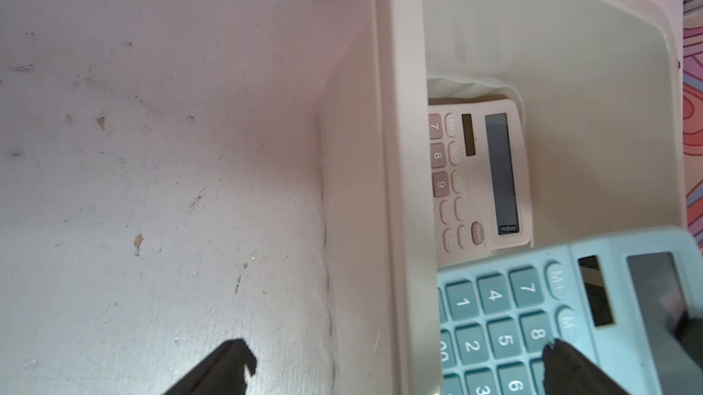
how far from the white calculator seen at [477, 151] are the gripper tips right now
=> 19.0 cm.
